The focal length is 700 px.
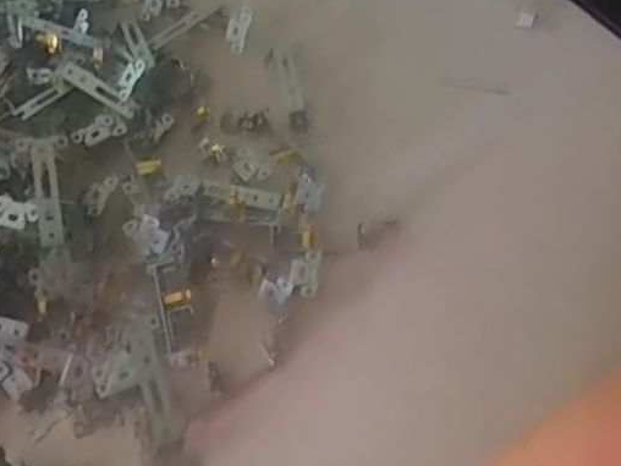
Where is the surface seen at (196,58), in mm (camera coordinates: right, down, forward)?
(-96, -149, 596)

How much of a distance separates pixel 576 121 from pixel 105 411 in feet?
1.28

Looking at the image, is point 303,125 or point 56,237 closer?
point 56,237

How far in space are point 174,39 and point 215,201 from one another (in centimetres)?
18.5

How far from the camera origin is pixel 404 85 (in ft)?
1.84

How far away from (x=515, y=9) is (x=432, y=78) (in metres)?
0.10

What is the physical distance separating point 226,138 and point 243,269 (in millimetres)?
120

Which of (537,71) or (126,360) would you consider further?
(537,71)

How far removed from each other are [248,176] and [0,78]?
8.62 inches

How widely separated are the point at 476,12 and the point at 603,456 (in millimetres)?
386

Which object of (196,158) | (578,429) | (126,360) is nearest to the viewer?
(578,429)

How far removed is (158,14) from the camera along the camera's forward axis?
60.8 cm

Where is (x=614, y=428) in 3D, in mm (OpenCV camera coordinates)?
(155, 99, 351)

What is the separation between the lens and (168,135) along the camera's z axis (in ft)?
1.83

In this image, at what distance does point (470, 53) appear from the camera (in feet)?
1.84

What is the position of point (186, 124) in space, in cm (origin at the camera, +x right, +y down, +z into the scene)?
(-9.6, -8.6, 55.7)

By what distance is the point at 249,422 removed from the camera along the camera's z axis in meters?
0.45

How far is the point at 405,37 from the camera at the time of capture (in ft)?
1.85

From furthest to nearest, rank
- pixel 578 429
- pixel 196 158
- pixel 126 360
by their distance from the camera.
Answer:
1. pixel 196 158
2. pixel 126 360
3. pixel 578 429

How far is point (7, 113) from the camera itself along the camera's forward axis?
20.96 inches

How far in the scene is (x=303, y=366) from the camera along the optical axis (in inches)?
18.20

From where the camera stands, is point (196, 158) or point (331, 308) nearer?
point (331, 308)

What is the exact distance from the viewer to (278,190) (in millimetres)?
509
